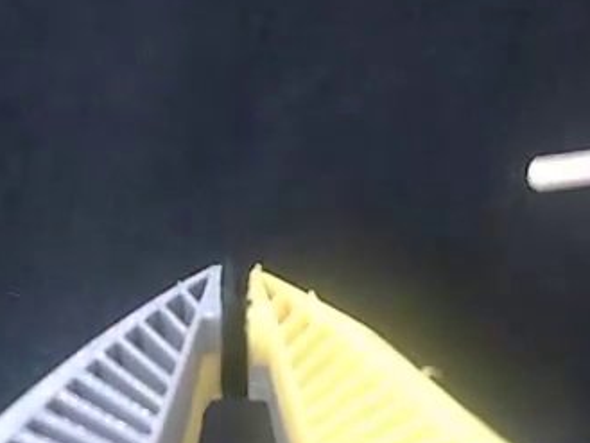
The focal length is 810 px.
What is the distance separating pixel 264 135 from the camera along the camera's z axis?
0.590 ft

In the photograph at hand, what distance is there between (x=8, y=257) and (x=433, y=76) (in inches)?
3.98

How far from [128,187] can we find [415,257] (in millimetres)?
64

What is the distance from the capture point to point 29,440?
94mm

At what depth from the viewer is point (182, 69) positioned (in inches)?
7.23

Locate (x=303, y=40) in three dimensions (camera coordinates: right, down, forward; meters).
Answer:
(0.002, -0.041, 0.183)

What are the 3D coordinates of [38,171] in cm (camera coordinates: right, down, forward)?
(-5.7, -1.1, 18.2)

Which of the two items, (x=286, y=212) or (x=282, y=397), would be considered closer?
(x=282, y=397)

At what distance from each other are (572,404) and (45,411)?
0.363ft

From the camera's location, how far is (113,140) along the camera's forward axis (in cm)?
18.2

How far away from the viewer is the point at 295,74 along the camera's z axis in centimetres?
18.2

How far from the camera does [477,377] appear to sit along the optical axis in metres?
0.17

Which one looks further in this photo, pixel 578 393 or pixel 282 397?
pixel 578 393

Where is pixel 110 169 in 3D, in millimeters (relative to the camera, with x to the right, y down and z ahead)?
(-41, -12, 181)

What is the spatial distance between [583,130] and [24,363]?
13.0cm

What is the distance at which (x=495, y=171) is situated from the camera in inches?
6.91

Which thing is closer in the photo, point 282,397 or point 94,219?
point 282,397

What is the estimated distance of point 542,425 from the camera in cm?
16.7

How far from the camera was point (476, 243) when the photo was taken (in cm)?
17.3

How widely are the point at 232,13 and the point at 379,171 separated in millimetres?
50

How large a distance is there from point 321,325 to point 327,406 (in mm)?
17
